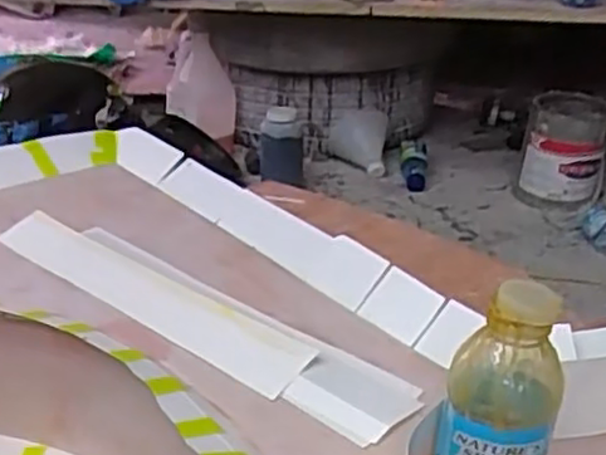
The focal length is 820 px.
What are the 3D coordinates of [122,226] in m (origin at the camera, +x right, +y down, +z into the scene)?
(-0.174, 0.000, 0.778)

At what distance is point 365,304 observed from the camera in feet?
2.189

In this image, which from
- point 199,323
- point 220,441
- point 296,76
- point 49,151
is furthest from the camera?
point 296,76

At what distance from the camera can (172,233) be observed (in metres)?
0.774

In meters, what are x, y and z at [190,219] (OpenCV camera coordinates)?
(-0.113, -0.007, 0.810)

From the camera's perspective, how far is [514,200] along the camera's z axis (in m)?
1.831

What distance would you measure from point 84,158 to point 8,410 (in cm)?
32.7

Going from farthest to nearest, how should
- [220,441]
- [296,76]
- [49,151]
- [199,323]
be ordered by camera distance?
[296,76] → [49,151] → [199,323] → [220,441]

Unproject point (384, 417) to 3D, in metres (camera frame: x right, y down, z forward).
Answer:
(0.052, 0.126, 0.535)

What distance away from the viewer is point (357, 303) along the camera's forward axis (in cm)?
67.2

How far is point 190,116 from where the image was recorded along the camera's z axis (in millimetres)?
1995

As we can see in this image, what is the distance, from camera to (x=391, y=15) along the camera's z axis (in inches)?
63.89

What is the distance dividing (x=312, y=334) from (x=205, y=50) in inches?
57.71

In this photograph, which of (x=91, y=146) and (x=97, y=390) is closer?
(x=97, y=390)

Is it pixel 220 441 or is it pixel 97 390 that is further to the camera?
pixel 97 390

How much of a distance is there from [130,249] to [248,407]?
9.68 inches

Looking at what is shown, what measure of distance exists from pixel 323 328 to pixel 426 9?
108.0 centimetres

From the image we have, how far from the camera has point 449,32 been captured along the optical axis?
1639 mm

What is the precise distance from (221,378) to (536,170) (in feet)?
4.383

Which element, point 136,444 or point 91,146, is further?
point 91,146

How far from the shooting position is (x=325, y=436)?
1.728ft

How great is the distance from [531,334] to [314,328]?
0.244 metres

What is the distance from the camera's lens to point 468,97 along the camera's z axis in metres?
2.437
